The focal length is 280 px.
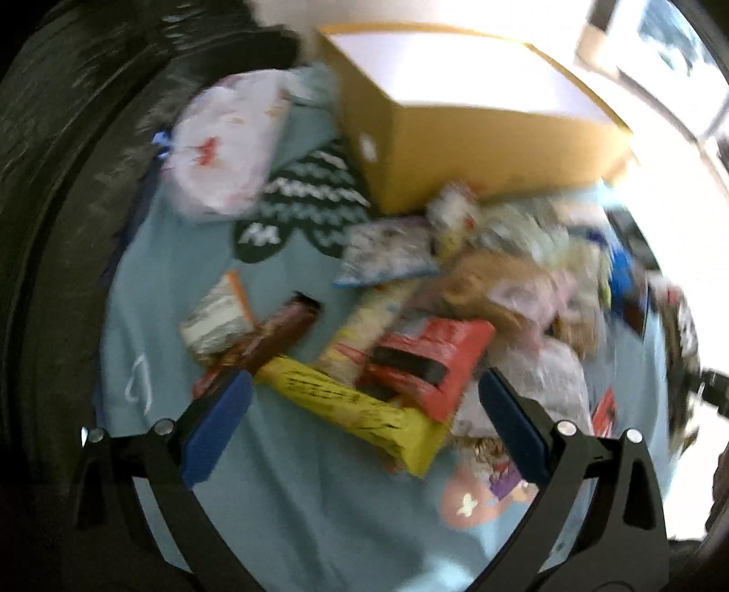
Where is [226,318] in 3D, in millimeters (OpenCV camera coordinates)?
(-103, 21, 192)

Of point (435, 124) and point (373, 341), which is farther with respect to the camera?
point (373, 341)

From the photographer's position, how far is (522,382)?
129 mm

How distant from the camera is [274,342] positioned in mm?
190

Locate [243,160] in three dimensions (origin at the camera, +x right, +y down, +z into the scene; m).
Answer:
(-0.113, -0.124, 0.229)

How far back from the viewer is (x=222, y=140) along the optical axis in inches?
8.48

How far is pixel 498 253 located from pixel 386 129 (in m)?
0.117

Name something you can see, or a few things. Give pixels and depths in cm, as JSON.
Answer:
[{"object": "yellow bar", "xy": [351, 405], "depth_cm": 14.7}, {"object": "white floral bag", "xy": [227, 145], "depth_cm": 21.9}, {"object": "red packet", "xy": [428, 364], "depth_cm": 14.4}]

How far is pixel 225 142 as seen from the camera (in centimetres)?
21.8

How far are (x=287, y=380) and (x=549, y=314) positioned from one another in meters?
0.179

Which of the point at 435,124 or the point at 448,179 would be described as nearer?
the point at 435,124

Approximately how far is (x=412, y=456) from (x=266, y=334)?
127mm

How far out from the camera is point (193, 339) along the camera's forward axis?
0.181 m

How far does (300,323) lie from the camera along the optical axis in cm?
19.8

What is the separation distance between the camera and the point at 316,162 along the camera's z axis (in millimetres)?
271

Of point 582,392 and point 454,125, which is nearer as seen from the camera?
point 582,392

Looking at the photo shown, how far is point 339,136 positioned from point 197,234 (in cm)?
18.9

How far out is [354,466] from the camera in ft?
0.562
